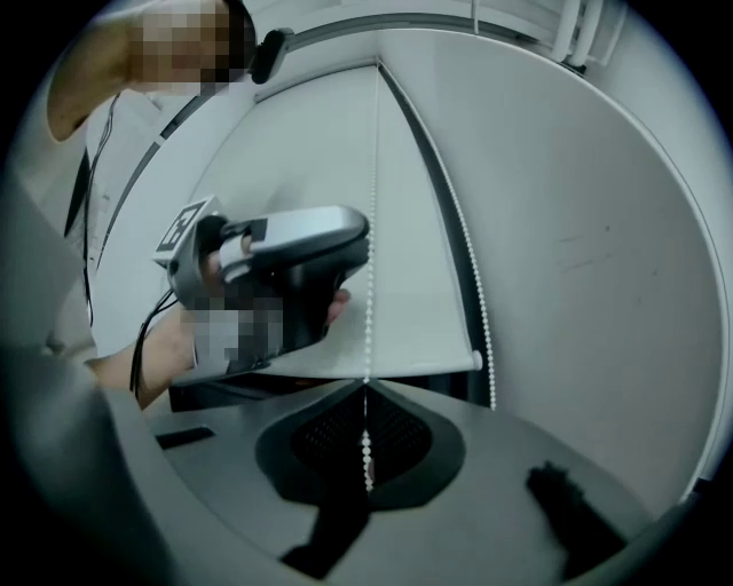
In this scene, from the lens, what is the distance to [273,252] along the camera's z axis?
0.344 feet

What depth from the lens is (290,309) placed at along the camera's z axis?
14.3 centimetres

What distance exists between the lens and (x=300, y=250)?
0.110m

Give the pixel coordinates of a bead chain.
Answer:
(367,345)

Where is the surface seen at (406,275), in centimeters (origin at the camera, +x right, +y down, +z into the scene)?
(5.4, -2.5, 24.3)

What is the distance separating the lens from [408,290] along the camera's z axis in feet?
0.782

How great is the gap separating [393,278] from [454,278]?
0.290ft

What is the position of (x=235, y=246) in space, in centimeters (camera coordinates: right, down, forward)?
(-9.6, -3.3, 10.5)

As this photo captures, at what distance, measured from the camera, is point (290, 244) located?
4.18 inches

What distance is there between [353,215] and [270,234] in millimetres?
58

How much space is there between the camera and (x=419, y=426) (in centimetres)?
6.2

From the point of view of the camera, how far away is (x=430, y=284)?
0.236 meters

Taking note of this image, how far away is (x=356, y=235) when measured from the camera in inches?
4.64

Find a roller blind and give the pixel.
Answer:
[326, 143]

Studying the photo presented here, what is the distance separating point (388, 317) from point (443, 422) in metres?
0.173

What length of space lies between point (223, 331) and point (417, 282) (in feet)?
0.739
